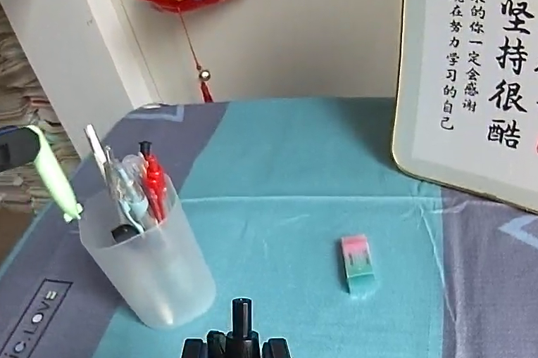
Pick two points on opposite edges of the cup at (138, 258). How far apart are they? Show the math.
Actual size ≈ 6.4 cm
Edges: (104, 273), (193, 235)
Size in the image = √((193 - 104)² + (273 - 235)²) = 97 px
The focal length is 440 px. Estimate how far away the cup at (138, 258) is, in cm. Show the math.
Depth = focal length × actual size / size in the image = 440 × 6.4 / 97 = 29.0 cm
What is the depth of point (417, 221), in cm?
32.5
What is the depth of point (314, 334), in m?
0.29
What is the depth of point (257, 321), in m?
0.30
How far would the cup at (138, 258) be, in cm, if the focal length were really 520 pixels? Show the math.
Depth = focal length × actual size / size in the image = 520 × 6.4 / 97 = 34.3 cm
